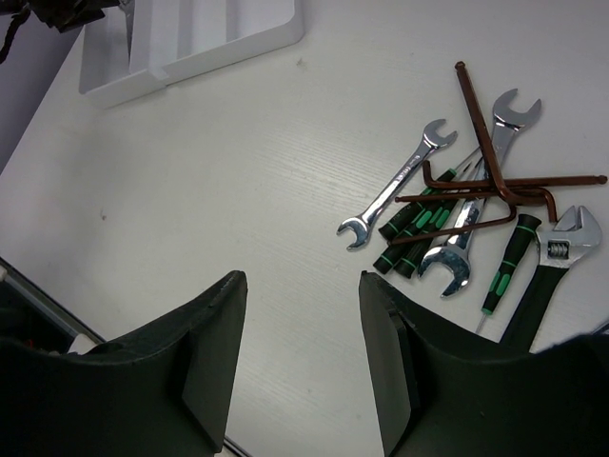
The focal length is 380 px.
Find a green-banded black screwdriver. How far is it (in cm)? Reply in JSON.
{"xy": [527, 224], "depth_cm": 33.4}
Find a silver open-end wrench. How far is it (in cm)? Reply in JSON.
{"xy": [432, 142], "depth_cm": 39.5}
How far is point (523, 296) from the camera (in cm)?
32.9
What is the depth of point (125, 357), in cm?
6.5
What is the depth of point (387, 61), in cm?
44.2
